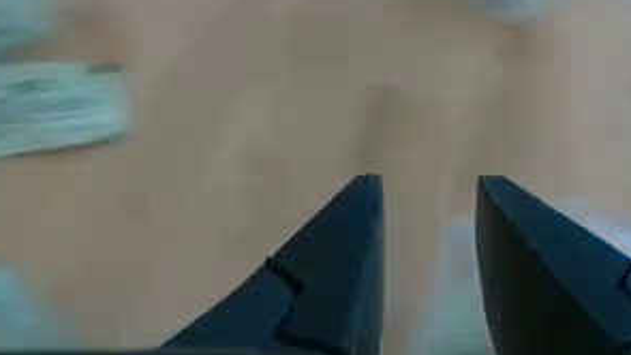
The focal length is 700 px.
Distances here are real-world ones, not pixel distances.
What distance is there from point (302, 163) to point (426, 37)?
0.083 m

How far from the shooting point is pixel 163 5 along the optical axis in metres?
0.270

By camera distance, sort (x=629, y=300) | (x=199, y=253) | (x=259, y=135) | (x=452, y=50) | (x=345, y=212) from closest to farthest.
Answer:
(x=629, y=300), (x=345, y=212), (x=199, y=253), (x=259, y=135), (x=452, y=50)

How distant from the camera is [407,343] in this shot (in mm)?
226

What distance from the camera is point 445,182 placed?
0.840 ft

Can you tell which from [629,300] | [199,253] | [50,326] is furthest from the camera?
[199,253]

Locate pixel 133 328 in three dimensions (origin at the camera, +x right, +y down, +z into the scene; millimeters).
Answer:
(-52, 43, 215)

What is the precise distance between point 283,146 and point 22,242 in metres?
0.088

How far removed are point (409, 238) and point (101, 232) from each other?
0.328 feet

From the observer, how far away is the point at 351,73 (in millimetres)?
272

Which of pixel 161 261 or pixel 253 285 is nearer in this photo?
pixel 253 285

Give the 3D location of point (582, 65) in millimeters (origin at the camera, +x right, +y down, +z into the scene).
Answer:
(118, -49, 296)

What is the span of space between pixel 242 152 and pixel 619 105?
0.534ft

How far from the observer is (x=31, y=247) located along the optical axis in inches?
8.68

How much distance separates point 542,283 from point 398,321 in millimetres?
153

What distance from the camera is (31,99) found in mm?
234

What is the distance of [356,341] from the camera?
0.212 feet

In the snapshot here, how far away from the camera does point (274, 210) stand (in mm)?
239

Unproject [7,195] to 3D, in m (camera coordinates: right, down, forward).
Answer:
(-0.094, 0.005, 0.226)

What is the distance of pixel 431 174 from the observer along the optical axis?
0.256 meters

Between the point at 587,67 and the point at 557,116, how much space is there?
3.4cm

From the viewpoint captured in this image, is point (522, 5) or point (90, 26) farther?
point (522, 5)

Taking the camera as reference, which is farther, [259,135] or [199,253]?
[259,135]
